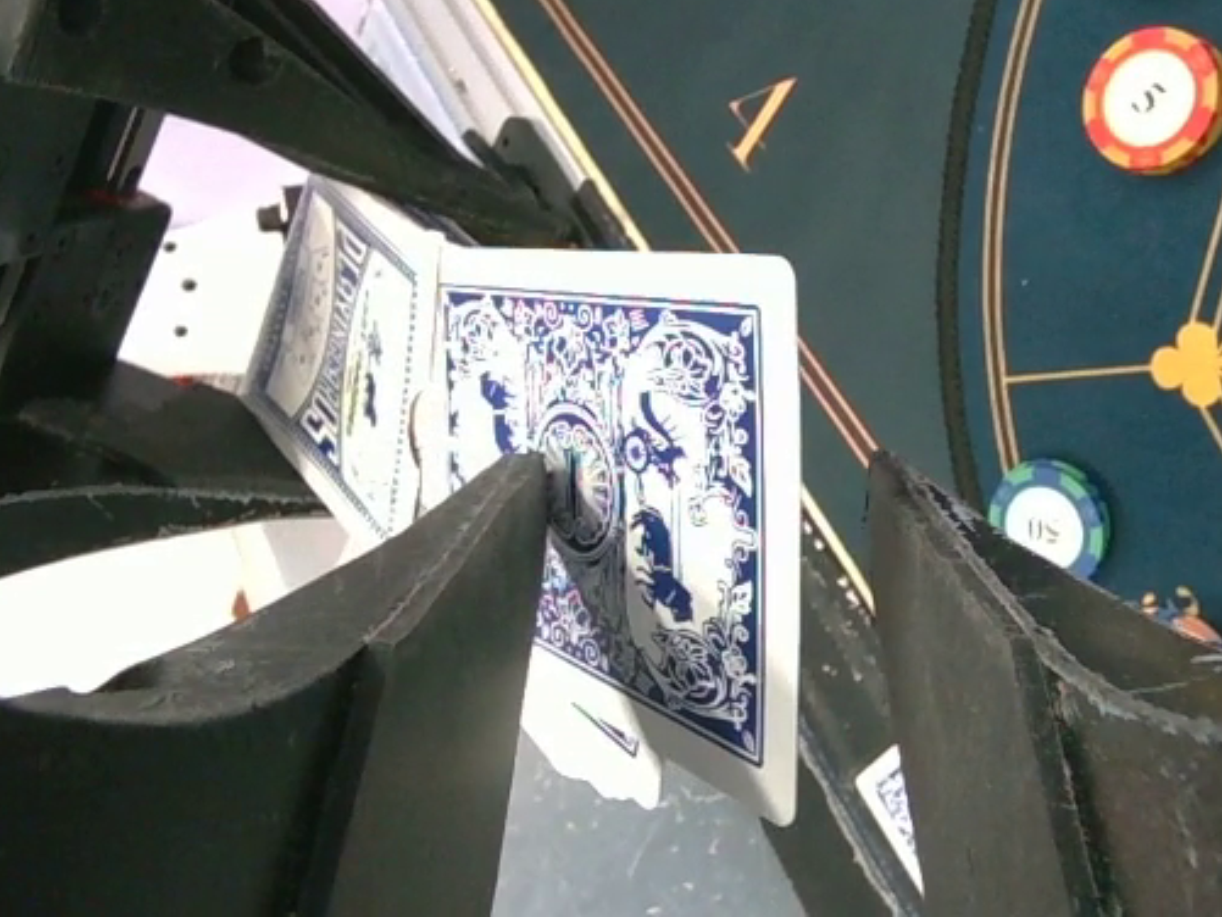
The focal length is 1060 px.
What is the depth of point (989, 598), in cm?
9.1
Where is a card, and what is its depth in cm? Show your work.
Location: (615, 354)
Opposite edges: (619, 254), (619, 725)
Size in the image = 725 - 254 = 471 px
Real size ≈ 6.4 cm
Depth = focal length * real size / size in the image = 1060 * 6.4 / 471 = 14.4 cm
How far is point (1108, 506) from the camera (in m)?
0.33
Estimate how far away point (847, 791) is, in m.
0.42
